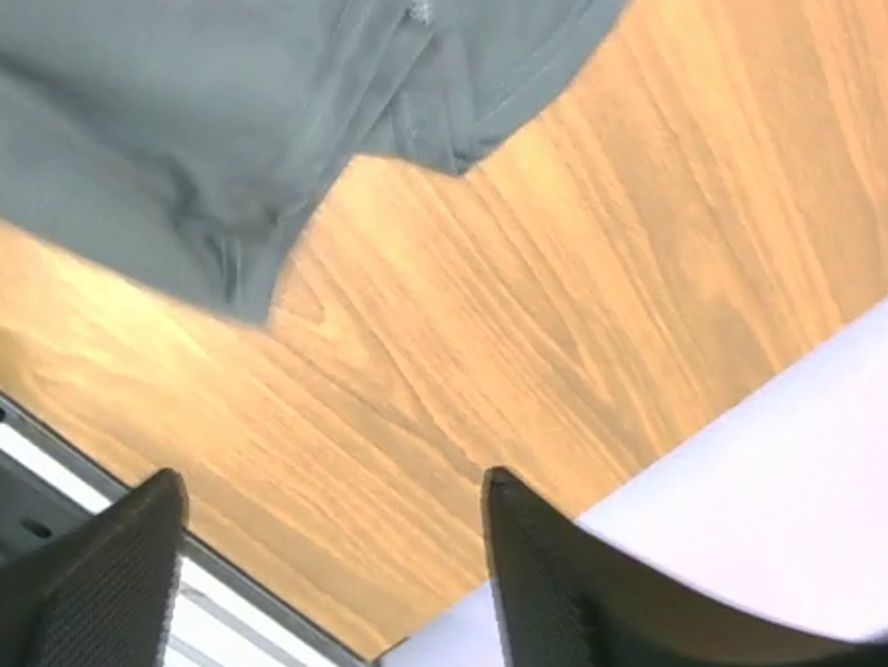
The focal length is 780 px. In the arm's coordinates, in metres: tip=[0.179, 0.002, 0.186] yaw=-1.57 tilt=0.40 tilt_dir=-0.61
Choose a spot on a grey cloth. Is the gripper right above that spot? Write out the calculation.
Grey cloth: pixel (142, 76)
Where the gripper would land: (232, 196)
Error right in the image ≈ -0.027 m
Error up in the image ≈ 0.045 m
Image right, in the arm's axes = (cos(yaw), sin(yaw)) = (cos(-1.57), sin(-1.57)) = (0.001, -1.000)
Image up, in the arm's axes = (-sin(yaw), cos(yaw)) = (1.000, 0.001)
Move = error right × image right + error up × image up = -0.027 × (0.001, -1.000) + 0.045 × (1.000, 0.001) = (0.045, 0.027) m
New position = tip + move = (0.179, 0.002) + (0.045, 0.027) = (0.224, 0.029) m
Distance to move = √(0.045² + 0.027²) = 0.052 m
Lined up (within 0.02 m)? 0.052 ≥ 0.02, so no
